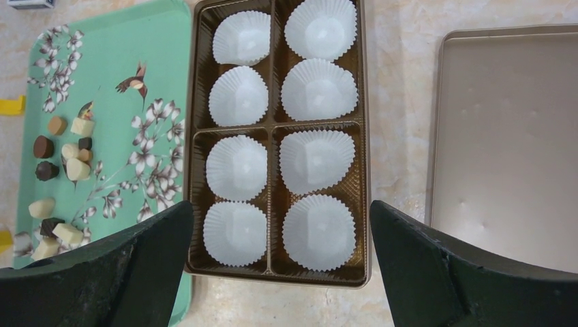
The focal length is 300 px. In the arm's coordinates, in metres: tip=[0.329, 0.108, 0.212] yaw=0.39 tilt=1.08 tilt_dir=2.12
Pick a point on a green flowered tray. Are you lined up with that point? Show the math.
Green flowered tray: at (109, 73)
Spot straight below the gripper: (332, 214)
Gap right in the picture ≈ -0.336 m
Gap up in the picture ≈ 0.215 m
Picture right, in the arm's axes = (cos(yaw), sin(yaw)) = (cos(0.39), sin(0.39)) = (0.925, 0.380)
Picture up, in the arm's axes = (-sin(yaw), cos(yaw)) = (-0.380, 0.925)
Move = gap right × picture right + gap up × picture up = -0.336 × (0.925, 0.380) + 0.215 × (-0.380, 0.925) = (-0.393, 0.071) m
New position = tip + move = (0.329, 0.108) + (-0.393, 0.071) = (-0.064, 0.179) m
Length of the move = √((-0.393)² + 0.071²) = 0.399 m
Lined up (within 0.02 m)? 0.399 ≥ 0.02, so no
